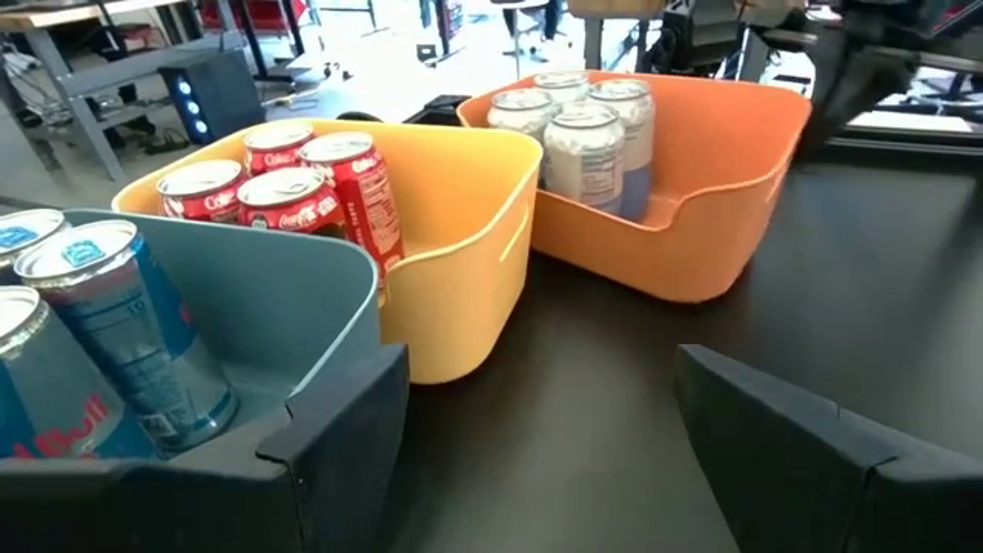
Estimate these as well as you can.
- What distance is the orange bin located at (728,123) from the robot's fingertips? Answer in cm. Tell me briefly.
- 42.4 cm.
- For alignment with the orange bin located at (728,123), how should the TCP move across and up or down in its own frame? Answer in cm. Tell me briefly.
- It's 19.8 cm to the right and 3.7 cm up.
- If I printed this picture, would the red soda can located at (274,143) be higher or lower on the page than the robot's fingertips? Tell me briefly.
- The red soda can located at (274,143) is higher in the picture.
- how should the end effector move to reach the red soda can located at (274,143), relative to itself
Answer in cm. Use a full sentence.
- Go 18.2 cm to the left, 2.5 cm up and 29.6 cm forward.
